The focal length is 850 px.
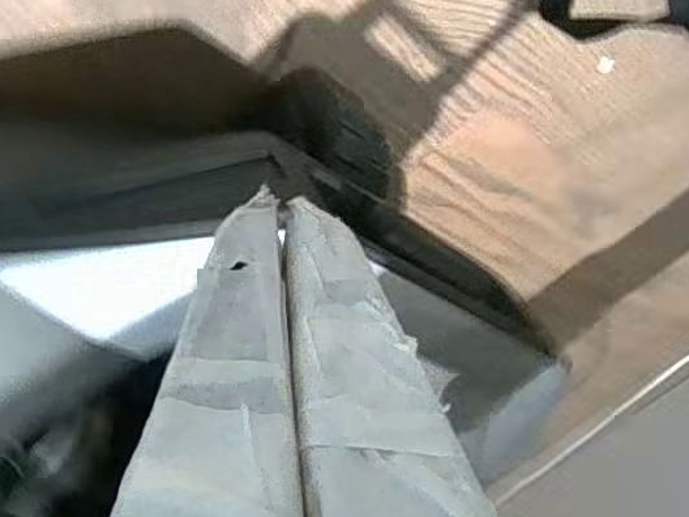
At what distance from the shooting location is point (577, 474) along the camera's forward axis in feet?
3.616

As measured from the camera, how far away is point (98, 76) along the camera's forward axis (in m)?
0.612

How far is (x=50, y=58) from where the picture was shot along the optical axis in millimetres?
587

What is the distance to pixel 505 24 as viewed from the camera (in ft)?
2.323

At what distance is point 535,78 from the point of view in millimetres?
759

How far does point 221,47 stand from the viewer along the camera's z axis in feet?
2.080

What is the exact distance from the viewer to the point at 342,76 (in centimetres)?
69.2

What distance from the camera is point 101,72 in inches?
24.00

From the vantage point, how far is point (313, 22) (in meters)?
0.649
